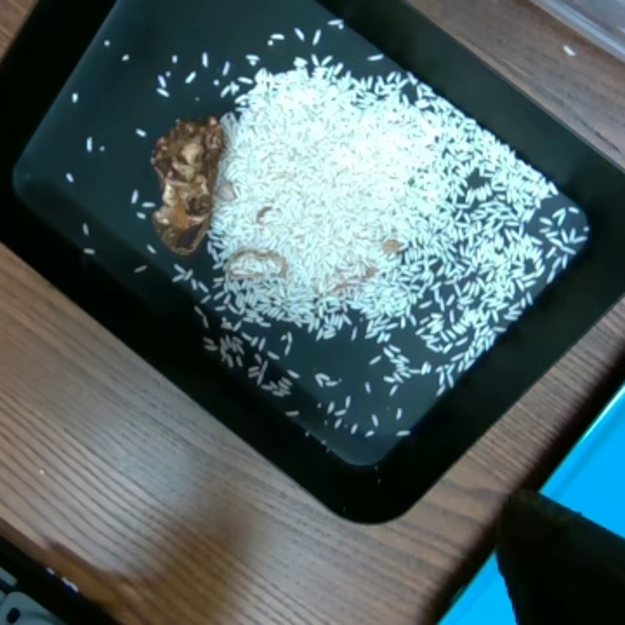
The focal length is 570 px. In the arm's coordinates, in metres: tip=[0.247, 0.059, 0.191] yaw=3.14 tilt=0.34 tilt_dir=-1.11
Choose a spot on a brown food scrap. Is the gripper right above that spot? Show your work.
Brown food scrap: at (190, 148)
Spot straight below the gripper: (293, 325)
Error right in the picture ≈ -0.047 m
Error up in the picture ≈ 0.084 m
Picture right, in the arm's axes = (cos(yaw), sin(yaw)) = (cos(3.14), sin(3.14)) = (-1.000, 0.002)
Picture up, in the arm's axes = (-sin(yaw), cos(yaw)) = (-0.002, -1.000)
Move = error right × picture right + error up × picture up = -0.047 × (-1.000, 0.002) + 0.084 × (-0.002, -1.000) = (0.047, -0.084) m
New position = tip + move = (0.247, 0.059) + (0.047, -0.084) = (0.294, -0.025) m
Length of the move = √(0.047² + (-0.084)²) = 0.096 m
Lined up (within 0.02 m)? 0.096 ≥ 0.02, so no
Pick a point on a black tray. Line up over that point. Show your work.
Black tray: at (16, 150)
Spot straight below the gripper: (293, 325)
Error right in the picture ≈ -0.144 m
Error up in the picture ≈ 0.088 m
Picture right, in the arm's axes = (cos(yaw), sin(yaw)) = (cos(3.14), sin(3.14)) = (-1.000, 0.002)
Picture up, in the arm's axes = (-sin(yaw), cos(yaw)) = (-0.002, -1.000)
Move = error right × picture right + error up × picture up = -0.144 × (-1.000, 0.002) + 0.088 × (-0.002, -1.000) = (0.144, -0.088) m
New position = tip + move = (0.247, 0.059) + (0.144, -0.088) = (0.391, -0.029) m
Length of the move = √(0.144² + (-0.088)²) = 0.169 m
Already lined up (within 0.02 m)? 0.169 ≥ 0.02, so no
